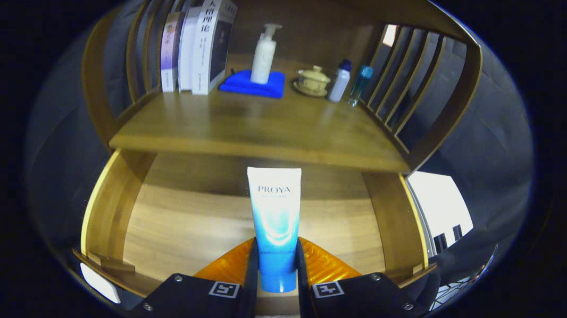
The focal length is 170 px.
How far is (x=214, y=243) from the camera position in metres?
0.224

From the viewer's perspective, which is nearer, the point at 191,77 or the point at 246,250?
the point at 246,250

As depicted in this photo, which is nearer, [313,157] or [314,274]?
[314,274]

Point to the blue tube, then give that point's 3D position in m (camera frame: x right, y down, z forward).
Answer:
(275, 223), at (-0.005, 0.050, 0.109)

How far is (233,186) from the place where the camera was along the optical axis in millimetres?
303

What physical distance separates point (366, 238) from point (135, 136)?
1.500 feet

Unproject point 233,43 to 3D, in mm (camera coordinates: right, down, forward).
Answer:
(-124, -353, 345)

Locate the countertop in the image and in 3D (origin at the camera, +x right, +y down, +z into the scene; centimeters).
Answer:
(250, 123), at (-5.1, -6.5, 26.6)

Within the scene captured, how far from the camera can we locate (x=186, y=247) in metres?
0.207

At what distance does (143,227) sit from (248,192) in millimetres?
209

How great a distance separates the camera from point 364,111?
0.424m

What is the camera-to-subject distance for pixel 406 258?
0.662 ft

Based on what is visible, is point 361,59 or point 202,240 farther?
point 361,59

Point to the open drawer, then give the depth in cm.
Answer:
(171, 223), 22.4 cm

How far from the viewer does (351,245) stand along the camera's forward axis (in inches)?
10.62

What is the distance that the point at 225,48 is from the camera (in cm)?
32.8

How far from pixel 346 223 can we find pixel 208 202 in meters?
0.260

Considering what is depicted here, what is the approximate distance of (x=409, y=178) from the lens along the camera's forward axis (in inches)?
17.85

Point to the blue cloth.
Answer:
[242,84]

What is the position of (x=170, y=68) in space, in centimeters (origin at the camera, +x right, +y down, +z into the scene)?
(-22.6, -21.8, 25.2)

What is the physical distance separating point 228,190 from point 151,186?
154 millimetres
